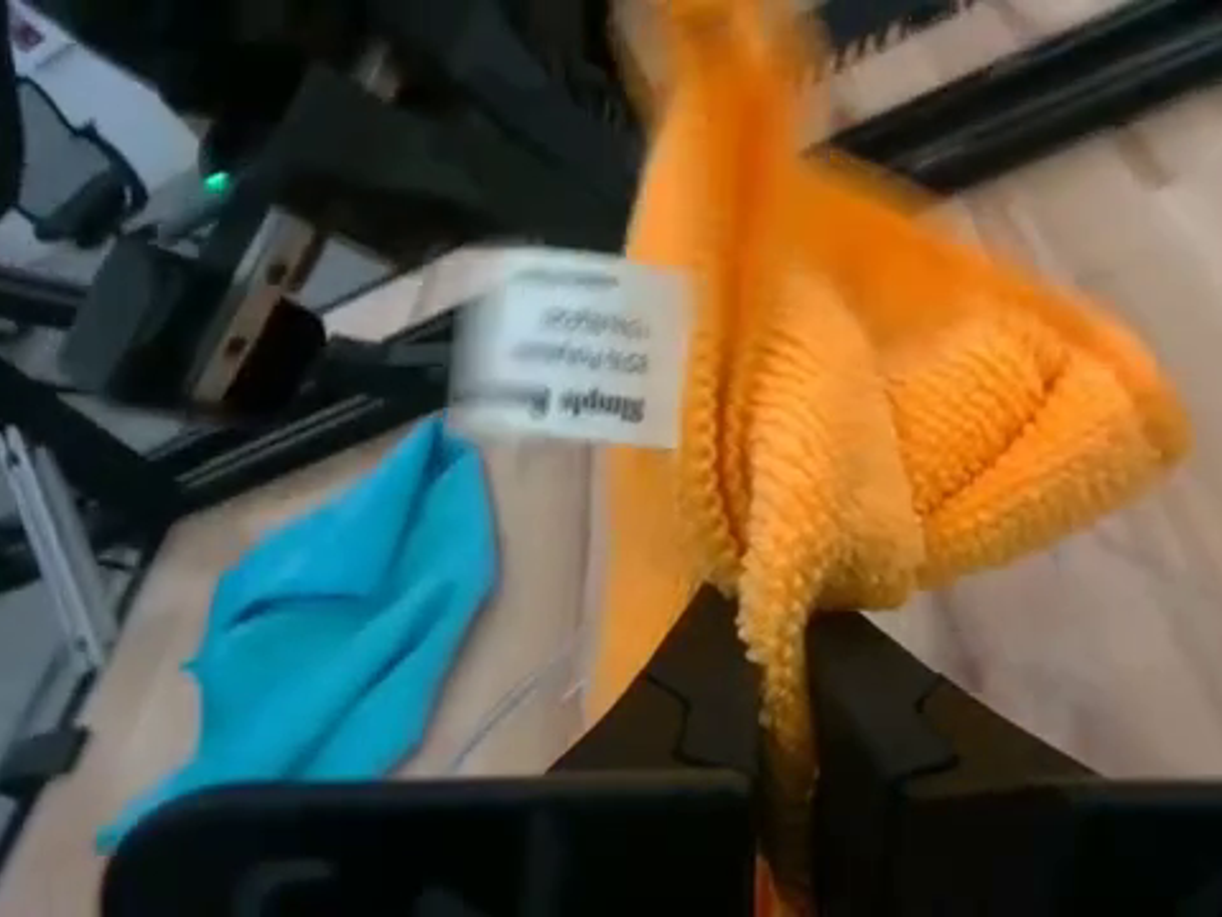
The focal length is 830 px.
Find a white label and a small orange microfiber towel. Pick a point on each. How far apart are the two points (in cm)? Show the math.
White label: pixel (568, 342), depth ≈ 9.6 cm
Small orange microfiber towel: pixel (930, 411), depth ≈ 10.5 cm
Difference across the image ≈ 4.5 cm
Depth difference = 10.5 − 9.6 = 0.9 cm
Straight-line distance = √(difference across the image² + depth difference²) = √(4.5² + 0.9²) = 4.6 cm
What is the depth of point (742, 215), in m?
0.10
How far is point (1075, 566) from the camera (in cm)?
26.8
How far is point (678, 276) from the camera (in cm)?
9.6
